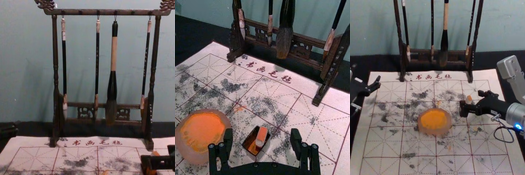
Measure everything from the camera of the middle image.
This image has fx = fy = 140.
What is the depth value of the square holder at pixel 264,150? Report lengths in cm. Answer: 21.0 centimeters.
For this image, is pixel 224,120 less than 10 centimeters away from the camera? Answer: No.
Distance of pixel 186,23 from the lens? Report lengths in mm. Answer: 601 millimeters.
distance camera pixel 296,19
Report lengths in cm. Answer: 38.8 centimeters.
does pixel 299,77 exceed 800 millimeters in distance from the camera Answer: No.
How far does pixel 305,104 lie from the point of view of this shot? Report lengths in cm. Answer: 29.1 centimeters.
